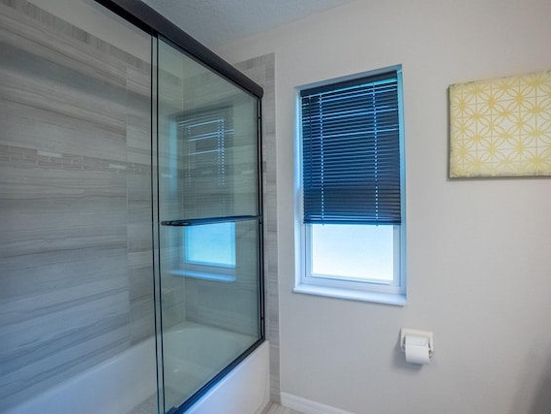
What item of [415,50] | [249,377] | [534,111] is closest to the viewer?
[534,111]

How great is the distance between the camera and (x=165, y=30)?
44.7 inches

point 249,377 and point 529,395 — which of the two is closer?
point 529,395

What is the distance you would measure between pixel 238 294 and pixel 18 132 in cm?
144

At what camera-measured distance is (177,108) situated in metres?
1.47

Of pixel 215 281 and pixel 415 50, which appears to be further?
pixel 215 281

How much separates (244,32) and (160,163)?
3.71 feet

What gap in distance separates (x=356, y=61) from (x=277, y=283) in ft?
4.88

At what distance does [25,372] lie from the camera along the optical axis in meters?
1.22

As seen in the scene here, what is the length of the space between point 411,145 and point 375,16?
2.55 feet

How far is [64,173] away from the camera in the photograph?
1352mm

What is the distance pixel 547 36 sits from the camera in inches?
42.0

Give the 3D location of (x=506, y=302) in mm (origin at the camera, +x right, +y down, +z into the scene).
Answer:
(1124, 461, 1151)

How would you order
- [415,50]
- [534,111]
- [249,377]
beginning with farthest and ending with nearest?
[249,377] → [415,50] → [534,111]

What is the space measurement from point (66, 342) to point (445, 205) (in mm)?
2106

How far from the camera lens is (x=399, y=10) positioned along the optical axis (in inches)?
52.9

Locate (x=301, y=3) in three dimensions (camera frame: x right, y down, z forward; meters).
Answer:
(0.16, -1.20, 1.47)

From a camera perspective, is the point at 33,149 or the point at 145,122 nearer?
the point at 33,149

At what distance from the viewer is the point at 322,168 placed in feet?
5.30

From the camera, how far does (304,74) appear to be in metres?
1.61

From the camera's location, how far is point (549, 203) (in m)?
1.07

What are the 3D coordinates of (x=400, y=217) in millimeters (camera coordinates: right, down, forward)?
(725, 62, 1405)

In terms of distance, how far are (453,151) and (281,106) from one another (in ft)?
3.49
